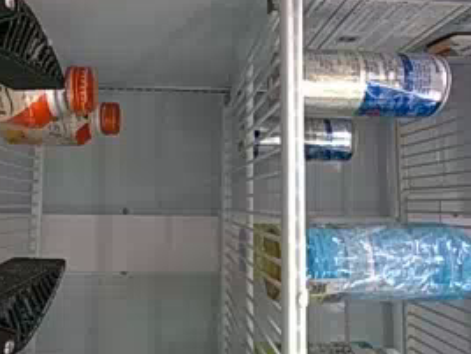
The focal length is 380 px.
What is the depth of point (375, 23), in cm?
36.5
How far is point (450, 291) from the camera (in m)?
0.299
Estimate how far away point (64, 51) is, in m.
0.443
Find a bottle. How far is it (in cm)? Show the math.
Pixel: (392, 261)
Edge pixels: (411, 223), (413, 297)
Apparent span = √((413 - 411)² + (297 - 223)²) = 74 px
Physical span ≈ 5.8 cm
Depth = focal length × physical span / apparent span = 380 × 5.8 / 74 = 29.8 cm
